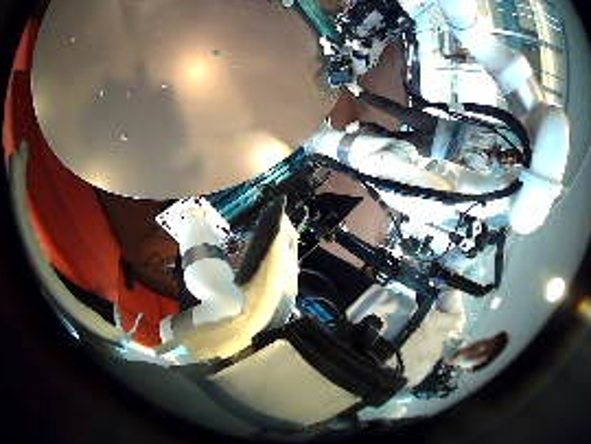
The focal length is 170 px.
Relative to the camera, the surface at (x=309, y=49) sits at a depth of 232 millimetres.
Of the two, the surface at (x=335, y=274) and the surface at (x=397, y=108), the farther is the surface at (x=397, y=108).
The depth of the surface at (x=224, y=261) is 332 millimetres.
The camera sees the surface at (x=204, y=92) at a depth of 202 millimetres.
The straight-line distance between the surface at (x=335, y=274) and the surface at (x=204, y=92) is 837 millimetres.
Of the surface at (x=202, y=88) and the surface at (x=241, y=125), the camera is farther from the surface at (x=241, y=125).
